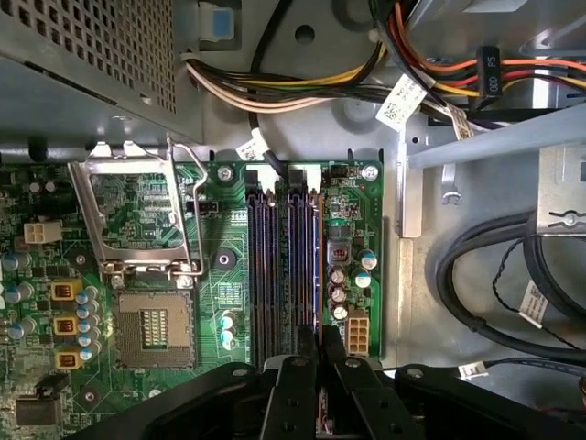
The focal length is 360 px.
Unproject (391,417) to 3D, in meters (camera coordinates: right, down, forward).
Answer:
(0.022, 0.043, 0.081)

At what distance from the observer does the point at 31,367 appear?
0.631ft

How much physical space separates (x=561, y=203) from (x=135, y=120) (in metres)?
0.16

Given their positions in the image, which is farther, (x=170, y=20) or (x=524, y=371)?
(x=524, y=371)

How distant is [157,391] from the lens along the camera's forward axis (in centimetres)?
19.0

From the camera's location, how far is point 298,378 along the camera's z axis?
0.342ft

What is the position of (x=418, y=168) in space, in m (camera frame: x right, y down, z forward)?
(0.061, -0.027, 0.175)

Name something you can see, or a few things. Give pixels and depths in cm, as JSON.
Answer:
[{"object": "green motherboard", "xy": [362, 196], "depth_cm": 18.2}]

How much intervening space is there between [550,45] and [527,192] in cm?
7.2

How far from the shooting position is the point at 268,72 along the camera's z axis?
18.5cm

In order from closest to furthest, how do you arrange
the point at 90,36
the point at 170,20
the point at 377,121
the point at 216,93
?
1. the point at 90,36
2. the point at 170,20
3. the point at 216,93
4. the point at 377,121

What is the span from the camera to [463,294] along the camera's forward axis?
20.1 cm

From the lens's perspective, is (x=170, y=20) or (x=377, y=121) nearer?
(x=170, y=20)

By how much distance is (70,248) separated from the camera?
18.6 cm

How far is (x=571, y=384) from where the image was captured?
0.662ft

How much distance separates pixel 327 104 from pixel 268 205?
0.205 ft

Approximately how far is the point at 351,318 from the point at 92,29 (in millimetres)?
150

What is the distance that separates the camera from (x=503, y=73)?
15.6 cm
